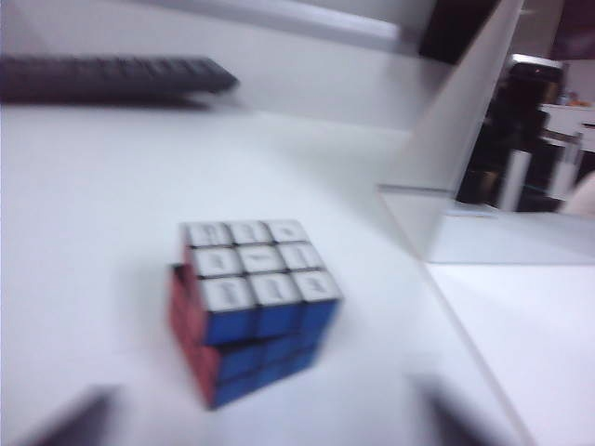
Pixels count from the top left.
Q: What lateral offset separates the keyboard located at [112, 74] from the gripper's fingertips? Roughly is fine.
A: 0.18 meters to the left
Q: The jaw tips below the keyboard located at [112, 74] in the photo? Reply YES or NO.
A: YES
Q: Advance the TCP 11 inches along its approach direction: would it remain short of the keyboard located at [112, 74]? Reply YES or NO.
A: YES
